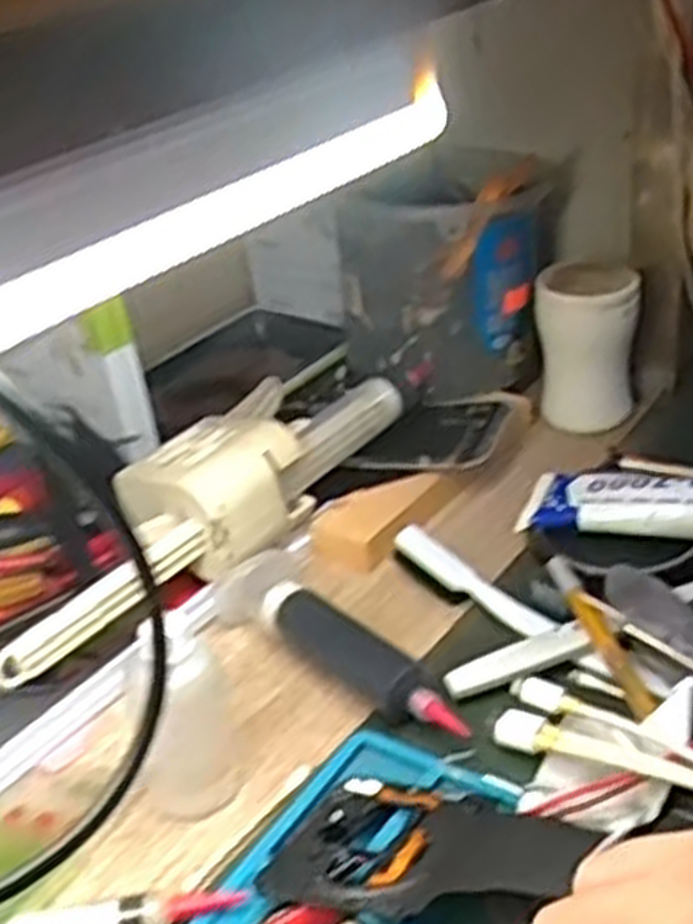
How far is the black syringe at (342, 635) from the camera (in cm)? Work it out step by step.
Edges: (219, 581), (471, 731)
Real size ≈ 12.1 cm
Apparent size = √((471 − 219)² + (731 − 581)²) = 293 px
Focal length ≈ 1130 px
Depth = focal length × real size / apparent size = 1130 × 12.1 / 293 = 46.7 cm
